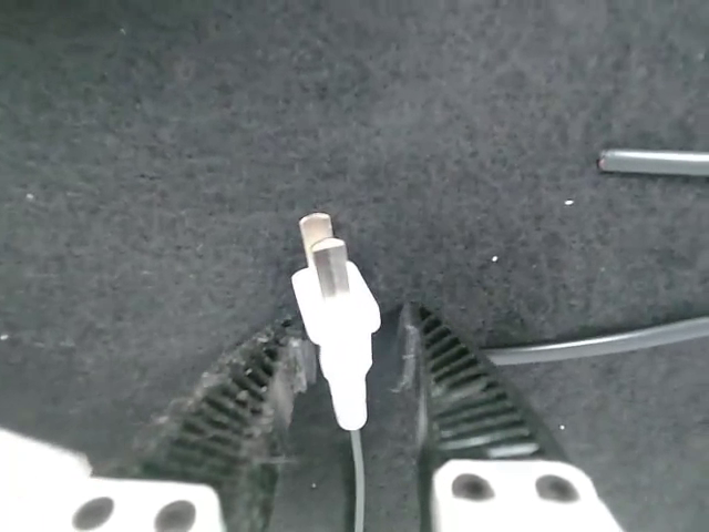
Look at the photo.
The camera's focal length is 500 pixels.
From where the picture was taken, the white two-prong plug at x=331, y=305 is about 105 millimeters away.
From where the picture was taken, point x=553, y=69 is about 99 millimeters away.
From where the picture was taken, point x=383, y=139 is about 101 millimeters away.
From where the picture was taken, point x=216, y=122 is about 97 millimeters away.
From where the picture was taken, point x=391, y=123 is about 100 millimeters away.
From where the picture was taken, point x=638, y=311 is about 124 millimeters away.
